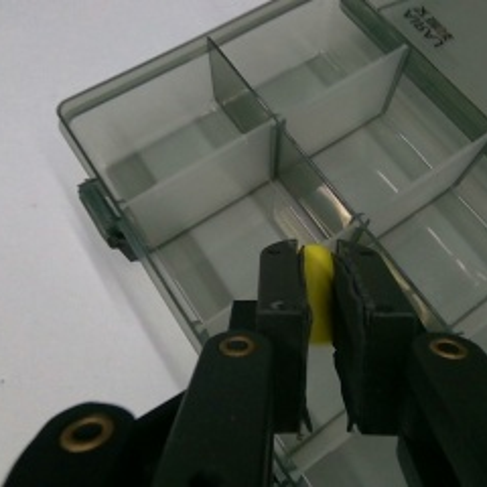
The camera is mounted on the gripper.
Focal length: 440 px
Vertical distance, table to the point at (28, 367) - 0 mm
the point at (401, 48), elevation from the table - 42 mm
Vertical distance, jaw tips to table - 66 mm
